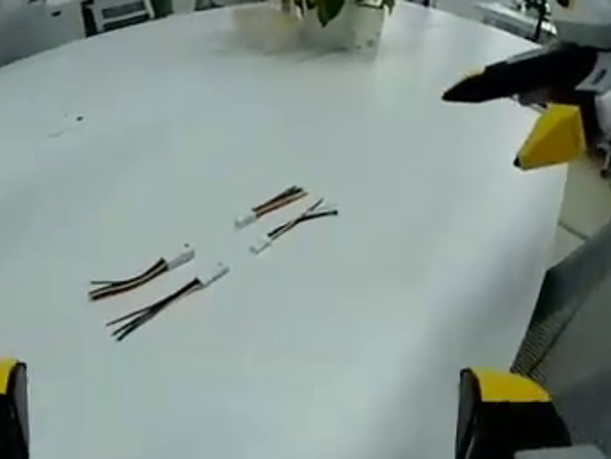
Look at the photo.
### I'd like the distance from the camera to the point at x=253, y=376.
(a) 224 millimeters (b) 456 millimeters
(a) 224 millimeters

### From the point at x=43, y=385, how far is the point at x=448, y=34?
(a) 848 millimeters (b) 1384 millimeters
(b) 1384 millimeters

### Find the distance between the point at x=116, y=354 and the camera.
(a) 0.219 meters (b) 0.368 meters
(a) 0.219 meters

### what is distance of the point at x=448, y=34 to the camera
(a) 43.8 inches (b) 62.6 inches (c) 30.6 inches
(a) 43.8 inches

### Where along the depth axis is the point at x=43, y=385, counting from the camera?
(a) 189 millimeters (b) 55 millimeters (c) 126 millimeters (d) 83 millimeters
(a) 189 millimeters

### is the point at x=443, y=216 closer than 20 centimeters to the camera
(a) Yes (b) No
(b) No

